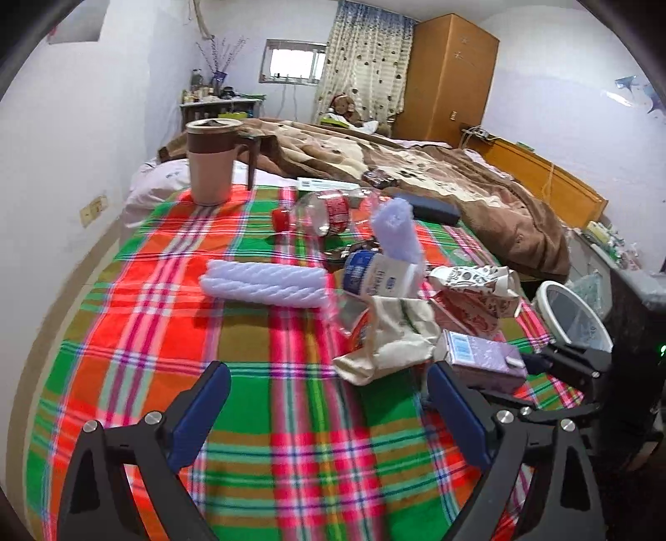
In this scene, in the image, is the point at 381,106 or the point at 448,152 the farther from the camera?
the point at 381,106

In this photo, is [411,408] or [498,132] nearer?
[411,408]

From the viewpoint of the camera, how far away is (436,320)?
206 millimetres

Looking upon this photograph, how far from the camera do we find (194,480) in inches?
4.17

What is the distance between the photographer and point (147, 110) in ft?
3.412

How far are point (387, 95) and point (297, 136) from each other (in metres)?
1.791

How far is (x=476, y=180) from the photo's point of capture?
1.206 metres

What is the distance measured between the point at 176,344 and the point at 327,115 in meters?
2.630

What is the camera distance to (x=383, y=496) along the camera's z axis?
118 millimetres

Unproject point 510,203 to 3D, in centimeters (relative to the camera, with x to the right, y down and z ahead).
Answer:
(86.4, -42.3, 94.7)

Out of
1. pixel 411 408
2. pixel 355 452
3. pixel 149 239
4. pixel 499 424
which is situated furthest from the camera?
pixel 149 239

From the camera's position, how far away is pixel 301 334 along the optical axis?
207 millimetres

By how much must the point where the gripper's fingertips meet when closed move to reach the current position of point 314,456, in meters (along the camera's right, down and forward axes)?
(-0.010, 0.067, 0.005)

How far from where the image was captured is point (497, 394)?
0.132m

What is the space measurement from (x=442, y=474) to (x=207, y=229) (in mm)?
366

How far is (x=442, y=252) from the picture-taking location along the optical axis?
1.158 ft

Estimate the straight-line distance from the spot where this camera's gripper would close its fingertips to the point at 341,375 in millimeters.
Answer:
46

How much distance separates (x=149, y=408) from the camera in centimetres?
13.0

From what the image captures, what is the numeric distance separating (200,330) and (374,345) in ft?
0.459

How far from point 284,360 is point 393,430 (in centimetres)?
9.5

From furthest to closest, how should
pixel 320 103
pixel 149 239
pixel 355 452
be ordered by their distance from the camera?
pixel 320 103 > pixel 149 239 > pixel 355 452

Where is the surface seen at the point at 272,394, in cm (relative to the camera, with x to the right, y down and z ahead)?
(-3.9, 7.0, 16.3)

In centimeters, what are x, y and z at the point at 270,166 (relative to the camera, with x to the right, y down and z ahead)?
(-18.6, -39.1, 71.3)

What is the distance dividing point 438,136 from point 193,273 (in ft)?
7.466

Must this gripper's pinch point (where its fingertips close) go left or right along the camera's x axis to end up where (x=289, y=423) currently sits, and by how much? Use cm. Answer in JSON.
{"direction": "left", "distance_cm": 2.6}

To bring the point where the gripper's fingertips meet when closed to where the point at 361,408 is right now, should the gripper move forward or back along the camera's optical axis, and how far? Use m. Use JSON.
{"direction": "forward", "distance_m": 0.035}

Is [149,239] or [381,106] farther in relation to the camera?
[381,106]
